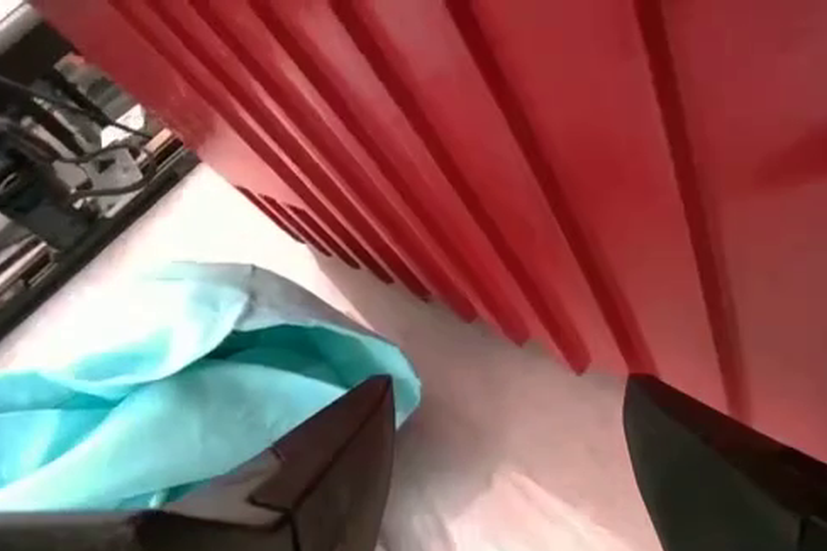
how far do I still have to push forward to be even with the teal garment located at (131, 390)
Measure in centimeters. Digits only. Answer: 7.4
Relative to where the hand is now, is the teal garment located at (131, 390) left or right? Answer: left
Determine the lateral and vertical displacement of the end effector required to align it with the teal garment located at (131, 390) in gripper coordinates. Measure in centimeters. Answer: left: 12.5, down: 3.9
